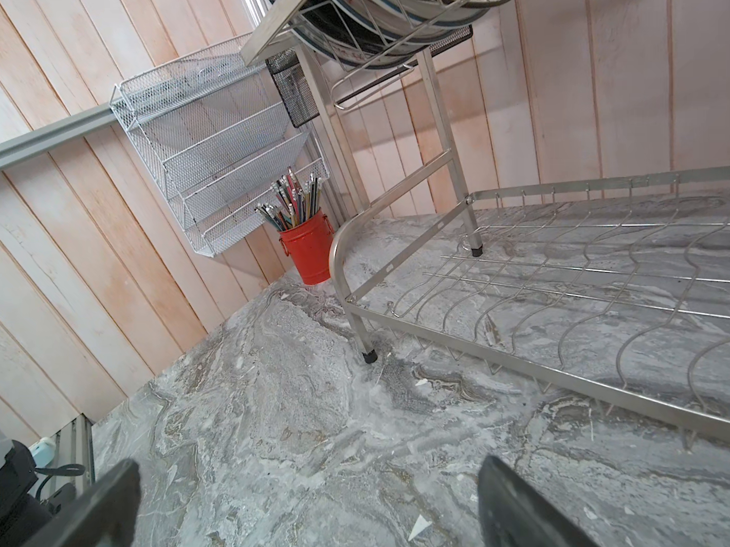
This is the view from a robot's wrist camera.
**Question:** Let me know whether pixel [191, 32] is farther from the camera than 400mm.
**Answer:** yep

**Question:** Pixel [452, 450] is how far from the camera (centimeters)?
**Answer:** 29.6cm

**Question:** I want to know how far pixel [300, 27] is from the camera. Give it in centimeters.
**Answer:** 26.1cm

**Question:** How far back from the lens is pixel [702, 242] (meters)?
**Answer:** 0.404m

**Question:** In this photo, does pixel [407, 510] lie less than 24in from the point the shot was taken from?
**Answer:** yep

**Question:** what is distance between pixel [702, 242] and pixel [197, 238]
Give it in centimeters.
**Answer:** 72.5cm

